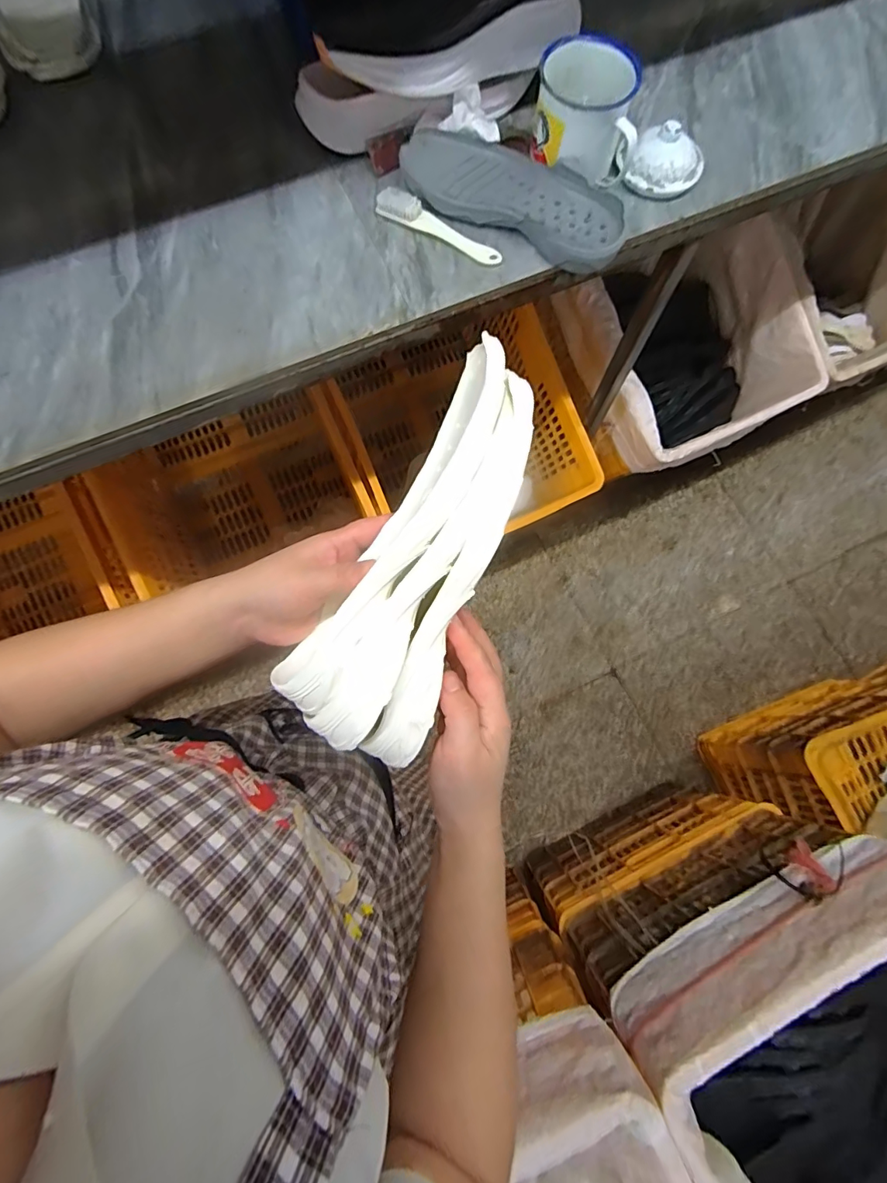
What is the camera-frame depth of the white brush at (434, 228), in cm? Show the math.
Edge pixels: (376, 195), (502, 257)
Actual span across the view ≈ 16.3 cm
Span in the image = √((502 − 376)² + (257 − 195)²) = 140 px
Focal length ≈ 480 px
Distance = focal length × actual span / span in the image = 480 × 16.3 / 140 = 55.9 cm
